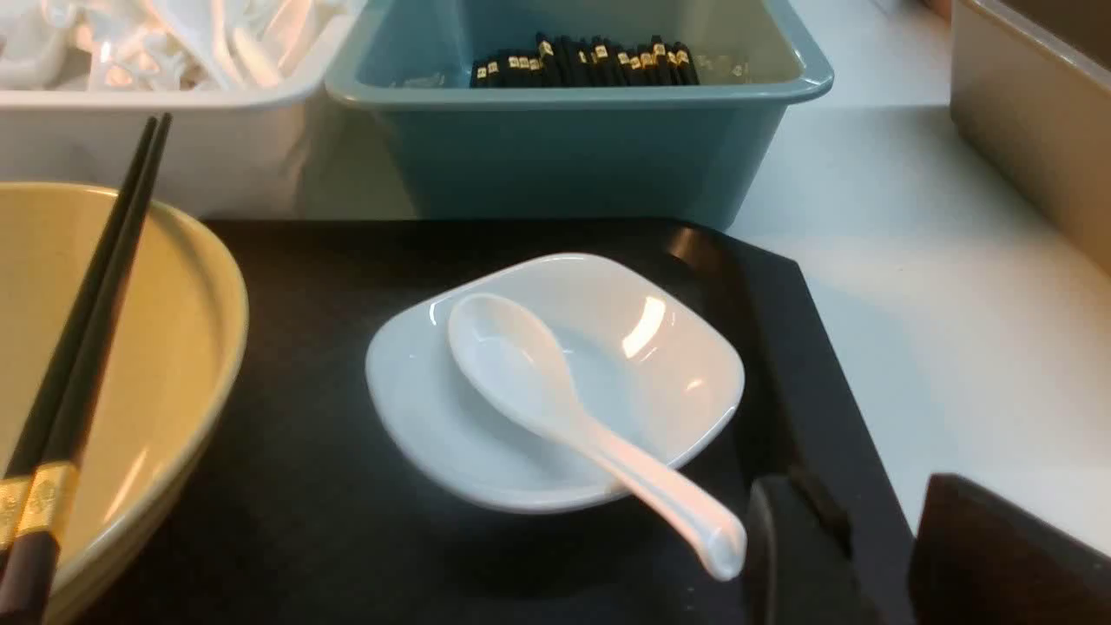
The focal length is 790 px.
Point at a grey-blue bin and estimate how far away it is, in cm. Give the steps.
Position in the image: (611, 150)
Opposite edges: (372, 114), (782, 114)
Size in pixels = 782 - 372 = 410 px
Actual size ≈ 18.1 cm
Distance from the camera = focal length * actual size / size in pixels = 790 * 18.1 / 410 = 34.9 cm
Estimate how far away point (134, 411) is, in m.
0.28
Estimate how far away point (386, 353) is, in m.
0.28
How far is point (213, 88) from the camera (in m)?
0.39
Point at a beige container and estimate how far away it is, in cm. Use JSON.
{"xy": [1031, 85], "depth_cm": 40.7}
